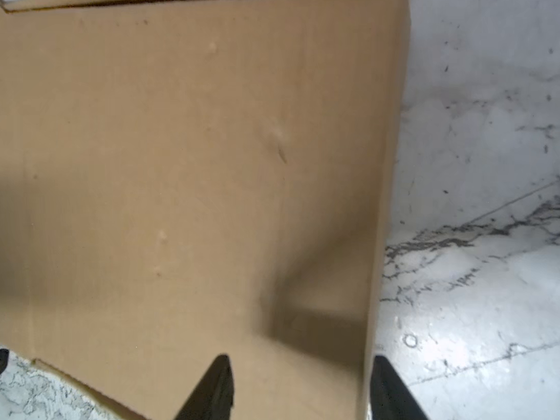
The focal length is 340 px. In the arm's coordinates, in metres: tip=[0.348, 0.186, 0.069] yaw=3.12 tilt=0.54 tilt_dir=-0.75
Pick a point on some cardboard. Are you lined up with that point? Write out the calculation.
Cardboard: at (176, 125)
Spot straight below the gripper: (320, 360)
Gap right in the picture ≈ -0.048 m
Gap up in the picture ≈ 0.066 m
Picture right, in the arm's axes = (cos(yaw), sin(yaw)) = (cos(3.12), sin(3.12)) = (-1.000, 0.022)
Picture up, in the arm's axes = (-sin(yaw), cos(yaw)) = (-0.022, -1.000)
Move = gap right × picture right + gap up × picture up = -0.048 × (-1.000, 0.022) + 0.066 × (-0.022, -1.000) = (0.047, -0.067) m
Target = tip + move = (0.348, 0.186) + (0.047, -0.067) = (0.395, 0.119) m
Length of the move = √(0.047² + (-0.067)²) = 0.082 m
Lined up (within 0.02 m)? 0.082 ≥ 0.02, so no
